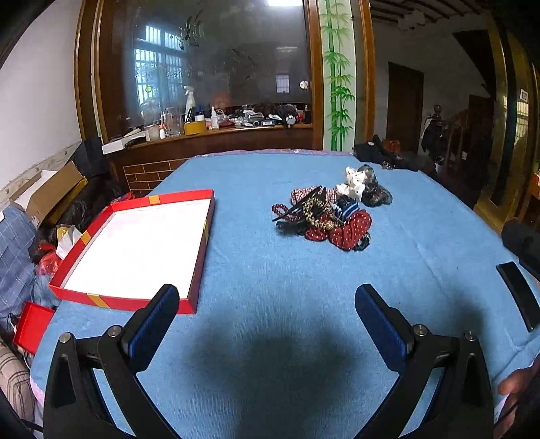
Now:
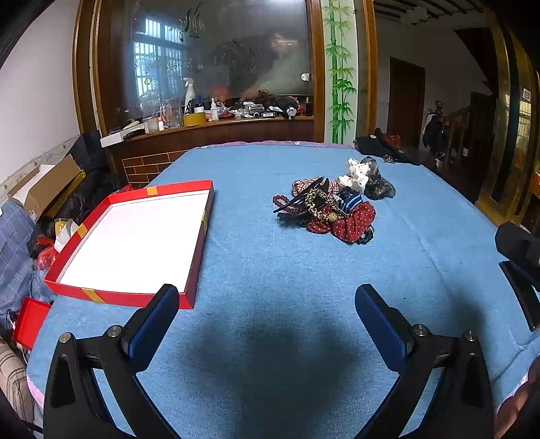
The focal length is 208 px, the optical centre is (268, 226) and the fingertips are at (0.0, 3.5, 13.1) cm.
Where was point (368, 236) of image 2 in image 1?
[364, 243]
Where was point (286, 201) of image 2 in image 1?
[284, 210]
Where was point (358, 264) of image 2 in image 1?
[354, 271]
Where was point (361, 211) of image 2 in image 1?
[358, 219]
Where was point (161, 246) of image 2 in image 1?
[164, 253]
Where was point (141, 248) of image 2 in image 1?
[144, 256]
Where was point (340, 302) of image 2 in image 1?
[337, 306]
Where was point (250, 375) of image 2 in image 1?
[251, 377]
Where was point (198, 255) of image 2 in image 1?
[200, 263]
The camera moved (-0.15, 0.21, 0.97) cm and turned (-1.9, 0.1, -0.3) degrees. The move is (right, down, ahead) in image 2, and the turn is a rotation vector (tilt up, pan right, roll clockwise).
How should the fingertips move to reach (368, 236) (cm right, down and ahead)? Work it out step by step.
Same point in image 1: (364, 243)
Lens distortion: small
Corrected for the turn = (364, 243) rotated by (1.9, -0.1, 0.3) degrees = (363, 237)
Parallax in x = 363 - 368 = -5 px, too small to triangulate
Estimated depth ≈ 27.3 cm
Right of the camera ≈ 14.3 cm
Down from the camera ≈ 1.5 cm
Offset = (right, down, depth) - fingertips = (14.3, 1.5, 27.3) - (0.0, 3.5, 13.1) = (14.3, -2.0, 14.2) cm
Between the fingers? no
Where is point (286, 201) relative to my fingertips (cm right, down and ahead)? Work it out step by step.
Same point in image 1: (284, 210)
Lens distortion: small
Corrected for the turn = (284, 210) rotated by (1.9, -0.1, 0.3) degrees = (284, 203)
Parallax in x = 284 - 286 = -2 px, too small to triangulate
Estimated depth ≈ 37.8 cm
Right of the camera = (x - centre x) × depth / focal length = (286 - 268) × 37.8 / 208 = 3.3 cm
Down from the camera = (y - centre y) × depth / focal length = (201 - 226) × 37.8 / 208 = -4.5 cm
Offset = (right, down, depth) - fingertips = (3.3, -4.5, 37.8) - (0.0, 3.5, 13.1) = (3.3, -8.0, 24.7) cm
Between the fingers? no
